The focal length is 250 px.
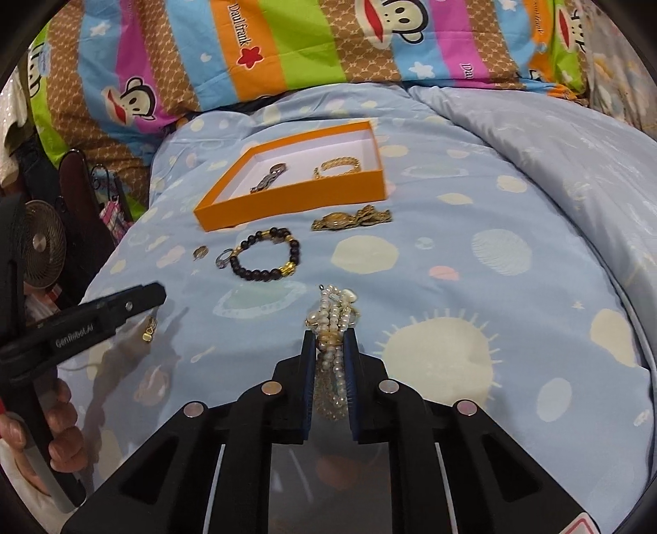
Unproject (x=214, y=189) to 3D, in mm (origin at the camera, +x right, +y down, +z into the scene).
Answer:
(-148, -112, 290)

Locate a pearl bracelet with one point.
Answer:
[334, 320]

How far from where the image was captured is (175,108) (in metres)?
0.517

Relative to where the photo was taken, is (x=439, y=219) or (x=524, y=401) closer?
(x=524, y=401)

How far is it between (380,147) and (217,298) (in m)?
0.294

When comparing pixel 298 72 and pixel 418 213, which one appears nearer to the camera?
pixel 418 213

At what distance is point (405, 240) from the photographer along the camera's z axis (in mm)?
183

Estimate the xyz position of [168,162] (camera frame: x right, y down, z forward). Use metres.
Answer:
(-0.487, -0.343, 0.597)

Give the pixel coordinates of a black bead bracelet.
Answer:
[265, 256]

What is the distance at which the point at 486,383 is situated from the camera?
0.102 m

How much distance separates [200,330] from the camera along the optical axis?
0.561 ft

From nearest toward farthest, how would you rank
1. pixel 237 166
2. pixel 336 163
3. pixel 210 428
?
1. pixel 210 428
2. pixel 336 163
3. pixel 237 166

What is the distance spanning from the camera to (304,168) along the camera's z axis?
326 mm

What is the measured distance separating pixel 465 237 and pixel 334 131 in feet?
0.951

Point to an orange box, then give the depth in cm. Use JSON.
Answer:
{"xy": [287, 201], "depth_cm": 23.6}

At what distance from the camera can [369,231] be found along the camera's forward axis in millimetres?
199

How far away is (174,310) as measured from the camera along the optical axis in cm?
19.4

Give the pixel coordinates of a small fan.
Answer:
(42,244)

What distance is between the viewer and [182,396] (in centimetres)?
13.5

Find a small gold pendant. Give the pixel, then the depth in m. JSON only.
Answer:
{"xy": [148, 333], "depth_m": 0.180}

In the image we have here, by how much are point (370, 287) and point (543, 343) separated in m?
0.116

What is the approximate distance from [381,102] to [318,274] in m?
0.473
